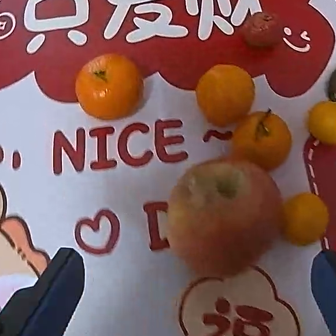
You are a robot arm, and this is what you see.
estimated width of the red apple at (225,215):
6.4 centimeters
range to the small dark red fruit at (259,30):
25.7 centimeters
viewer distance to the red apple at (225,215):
17.6 centimeters
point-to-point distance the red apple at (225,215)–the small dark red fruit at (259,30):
15.5 centimeters
